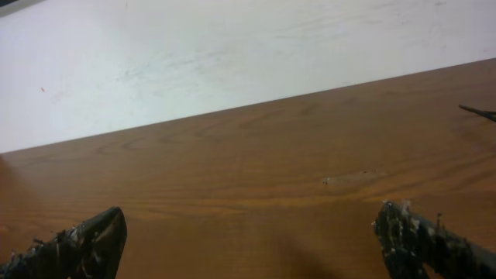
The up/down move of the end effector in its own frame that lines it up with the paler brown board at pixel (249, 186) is 5.9 in down.
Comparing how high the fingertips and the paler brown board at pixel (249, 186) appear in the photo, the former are lower.
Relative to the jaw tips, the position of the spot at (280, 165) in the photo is higher.
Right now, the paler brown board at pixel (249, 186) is 11.1 in from the gripper tips.
